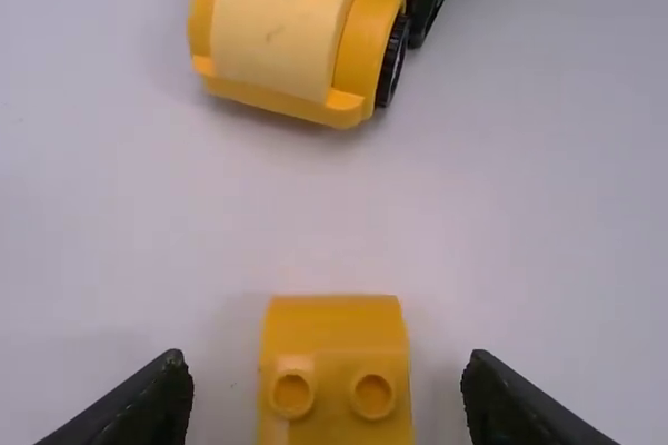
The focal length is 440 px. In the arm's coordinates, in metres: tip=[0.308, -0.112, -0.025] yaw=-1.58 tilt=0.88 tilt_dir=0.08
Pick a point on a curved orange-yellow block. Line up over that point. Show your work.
Curved orange-yellow block: at (336, 332)
Spot straight below the gripper: (324, 375)
Gap right in the image ≈ 0.003 m
Gap up in the image ≈ 0.008 m
Image right, in the arm's axes = (cos(yaw), sin(yaw)) = (cos(-1.58), sin(-1.58)) = (-0.009, -1.000)
Image up, in the arm's axes = (-sin(yaw), cos(yaw)) = (1.000, -0.009)
Move = gap right × image right + gap up × image up = 0.003 × (-0.009, -1.000) + 0.008 × (1.000, -0.009) = (0.008, -0.003) m
Goal = tip + move = (0.308, -0.112) + (0.008, -0.003) = (0.316, -0.115) m
Length of the move = √(0.008² + (-0.003)²) = 0.009 m
Already lined up (within 0.02 m)? 0.009 < 0.02, so yes
